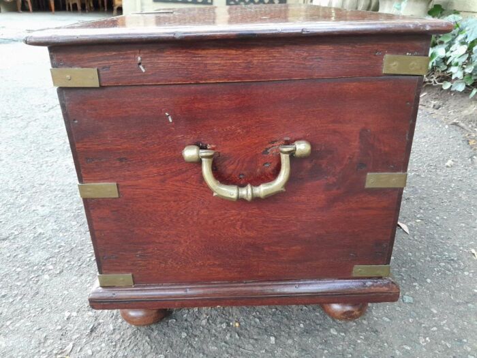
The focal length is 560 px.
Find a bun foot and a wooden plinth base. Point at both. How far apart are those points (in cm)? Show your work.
Bun foot: at (142, 316), depth ≈ 86.2 cm
Wooden plinth base: at (244, 294), depth ≈ 83.7 cm
Difference across the image ≈ 16.3 cm
Depth difference = 86.2 - 83.7 = 2.5 cm
Total distance = sqrt(difference across the image^2 + depth difference^2) = sqrt(16.3^2 + 2.5^2) = 16.5 cm
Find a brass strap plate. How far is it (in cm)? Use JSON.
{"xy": [75, 77], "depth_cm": 70.8}
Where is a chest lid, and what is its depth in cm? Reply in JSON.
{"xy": [236, 24], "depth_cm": 71.3}
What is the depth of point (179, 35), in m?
0.677
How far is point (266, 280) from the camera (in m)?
0.847
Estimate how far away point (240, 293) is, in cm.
83.7
